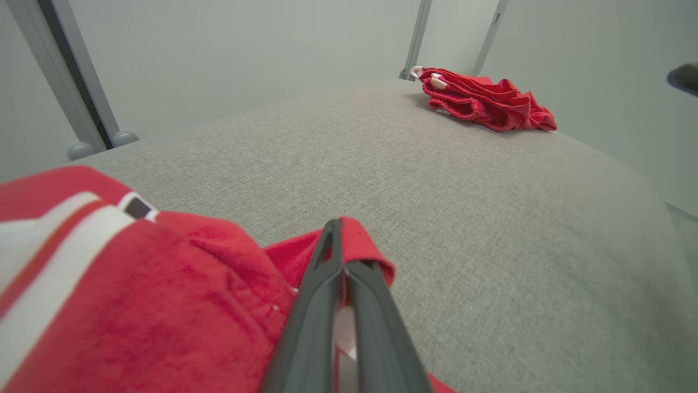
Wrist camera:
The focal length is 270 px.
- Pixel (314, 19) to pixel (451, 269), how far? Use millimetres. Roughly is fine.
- 731mm
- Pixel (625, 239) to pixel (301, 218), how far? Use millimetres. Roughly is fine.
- 277mm
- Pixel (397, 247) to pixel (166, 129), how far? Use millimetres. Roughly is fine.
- 584mm
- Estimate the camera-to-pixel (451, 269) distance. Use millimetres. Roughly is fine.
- 160mm
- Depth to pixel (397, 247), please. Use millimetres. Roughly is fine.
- 166mm
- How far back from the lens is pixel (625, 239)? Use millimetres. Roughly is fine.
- 224mm
